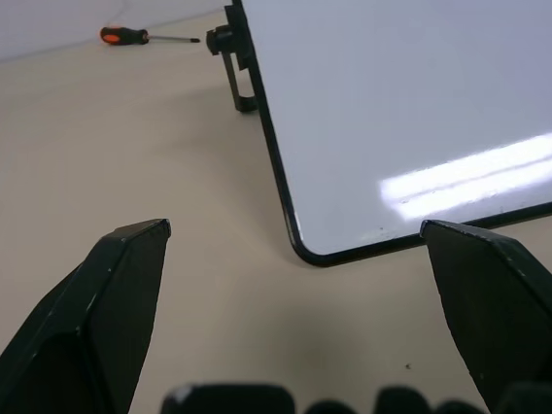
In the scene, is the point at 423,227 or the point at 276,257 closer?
the point at 423,227

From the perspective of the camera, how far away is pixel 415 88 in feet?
0.608

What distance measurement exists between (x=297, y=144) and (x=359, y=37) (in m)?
0.066

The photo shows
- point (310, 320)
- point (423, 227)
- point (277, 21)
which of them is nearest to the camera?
point (423, 227)

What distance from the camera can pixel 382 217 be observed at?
17.3 cm

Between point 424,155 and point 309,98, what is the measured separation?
6.1 centimetres

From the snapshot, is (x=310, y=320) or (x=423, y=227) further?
(x=310, y=320)

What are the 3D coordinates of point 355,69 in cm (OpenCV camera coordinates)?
(3.9, -6.9, 18.9)

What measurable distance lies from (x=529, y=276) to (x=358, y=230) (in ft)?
0.348

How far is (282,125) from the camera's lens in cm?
18.5

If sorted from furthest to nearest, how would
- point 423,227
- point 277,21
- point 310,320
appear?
1. point 277,21
2. point 310,320
3. point 423,227

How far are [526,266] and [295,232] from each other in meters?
0.114

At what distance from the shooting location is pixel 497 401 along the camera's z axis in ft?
0.238

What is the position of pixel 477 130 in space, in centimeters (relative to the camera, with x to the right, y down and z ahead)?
(9.5, -3.6, 17.9)

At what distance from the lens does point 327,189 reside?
178 mm

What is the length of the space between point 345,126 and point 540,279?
12.8 cm

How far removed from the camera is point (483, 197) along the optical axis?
6.79 inches

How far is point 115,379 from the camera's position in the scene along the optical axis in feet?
0.219

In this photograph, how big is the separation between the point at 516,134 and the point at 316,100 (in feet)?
0.313

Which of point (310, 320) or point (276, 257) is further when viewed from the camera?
point (276, 257)

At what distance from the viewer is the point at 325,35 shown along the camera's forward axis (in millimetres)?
194

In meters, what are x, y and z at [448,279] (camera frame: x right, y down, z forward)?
(0.041, 0.017, 0.091)

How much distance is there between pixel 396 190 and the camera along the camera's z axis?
0.175m
